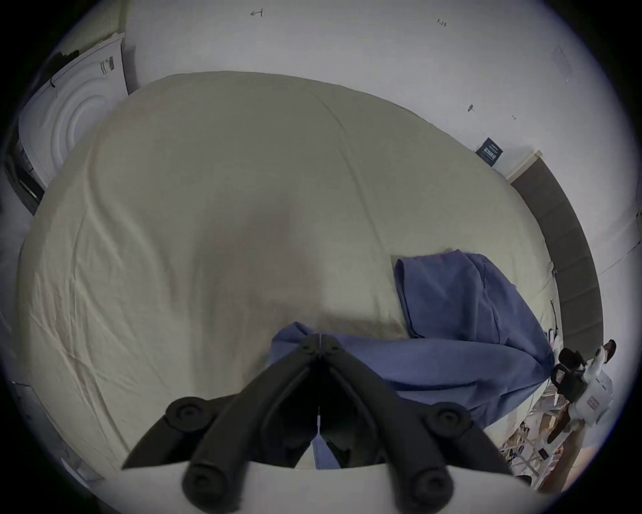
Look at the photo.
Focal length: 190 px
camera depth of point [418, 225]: 25.8 cm
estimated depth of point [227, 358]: 13.6 cm
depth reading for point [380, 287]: 20.1 cm
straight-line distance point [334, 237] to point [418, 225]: 14.2 cm
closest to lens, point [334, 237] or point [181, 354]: Point [181, 354]
